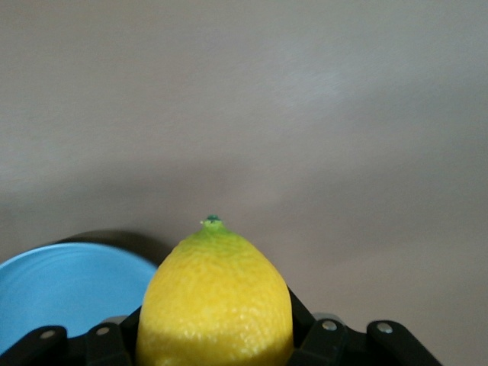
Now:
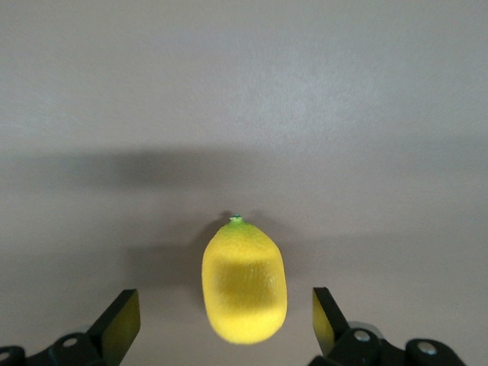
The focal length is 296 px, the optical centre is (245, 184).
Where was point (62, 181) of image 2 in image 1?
[315, 170]
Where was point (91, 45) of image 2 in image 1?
[327, 51]
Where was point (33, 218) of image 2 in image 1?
[295, 208]
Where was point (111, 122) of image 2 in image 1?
[350, 112]
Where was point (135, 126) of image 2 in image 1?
[368, 111]
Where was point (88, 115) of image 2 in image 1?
[331, 110]
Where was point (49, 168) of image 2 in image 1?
[303, 162]
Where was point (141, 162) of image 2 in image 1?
[376, 139]
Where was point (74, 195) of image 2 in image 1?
[326, 180]
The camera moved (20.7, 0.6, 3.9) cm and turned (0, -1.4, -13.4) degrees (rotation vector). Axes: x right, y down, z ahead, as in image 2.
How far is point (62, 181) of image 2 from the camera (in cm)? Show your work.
In image 1: (315, 170)
Lens distortion: small
With the camera's turn undone = (315, 170) rotated by (0, 1.4, 13.4) degrees = (324, 187)
Parallax in x = 324 - 62 = 262 px
Pixels from centre = 324 - 245 = 79 px
Depth = (focal length * move right - pixels from centre * move ahead) / parallax = (296 * 20.7 - 79 * 3.9) / 262 = (6127.2 - 308.1) / 262 = 5819.1 / 262 = 22.2 cm
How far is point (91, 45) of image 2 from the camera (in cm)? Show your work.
In image 1: (327, 51)
Lens distortion: small
With the camera's turn undone = (327, 51) rotated by (0, 1.4, 13.4) degrees = (364, 74)
Parallax in x = 364 - 91 = 273 px
Pixels from centre = 364 - 245 = 119 px
Depth = (focal length * move right - pixels from centre * move ahead) / parallax = (296 * 20.7 - 119 * 3.9) / 273 = (6127.2 - 464.1) / 273 = 5663.1 / 273 = 20.7 cm
